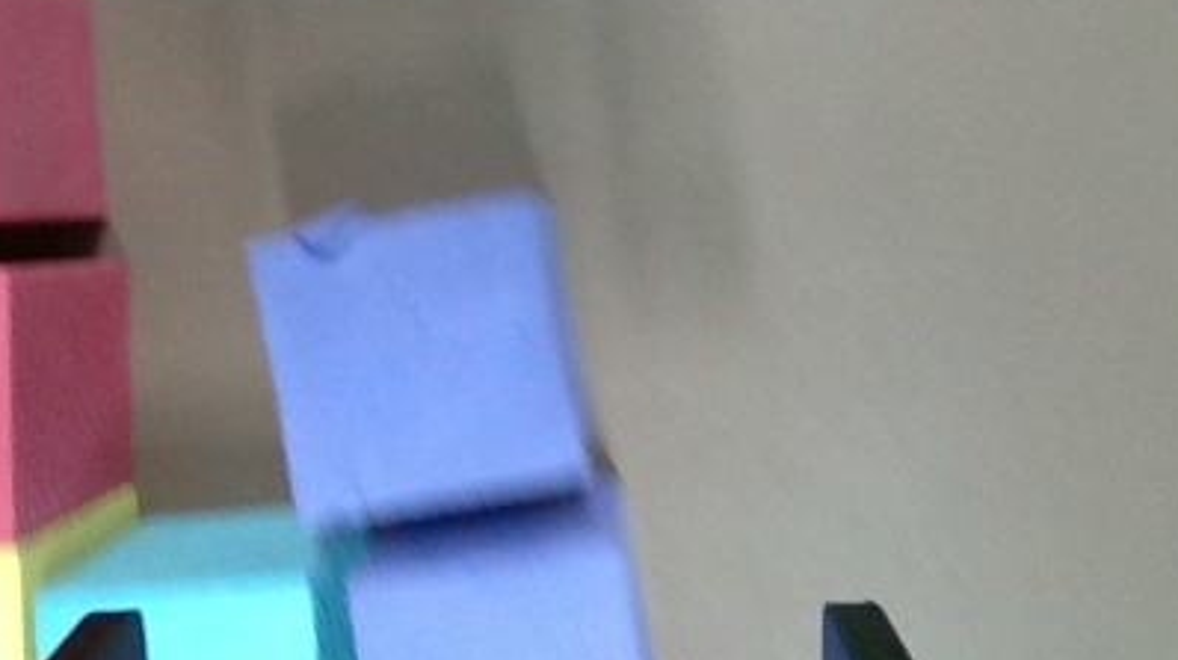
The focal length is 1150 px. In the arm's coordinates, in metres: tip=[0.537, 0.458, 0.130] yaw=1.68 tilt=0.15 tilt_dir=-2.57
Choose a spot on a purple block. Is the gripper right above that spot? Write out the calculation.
Purple block: at (501, 640)
Spot straight below the gripper: (531, 500)
Offset right in the picture ≈ -0.006 m
Offset up in the picture ≈ -0.029 m
Picture right, in the arm's axes = (cos(yaw), sin(yaw)) = (cos(1.68), sin(1.68)) = (-0.109, 0.994)
Picture up, in the arm's axes = (-sin(yaw), cos(yaw)) = (-0.994, -0.109)
Move = offset right × picture right + offset up × picture up = -0.006 × (-0.109, 0.994) + (-0.029) × (-0.994, -0.109) = (0.029, -0.003) m
Goal = tip + move = (0.537, 0.458) + (0.029, -0.003) = (0.566, 0.455) m
Distance to move = √(0.029² + (-0.003)²) = 0.029 m
Lined up (within 0.02 m)? 0.029 ≥ 0.02, so no
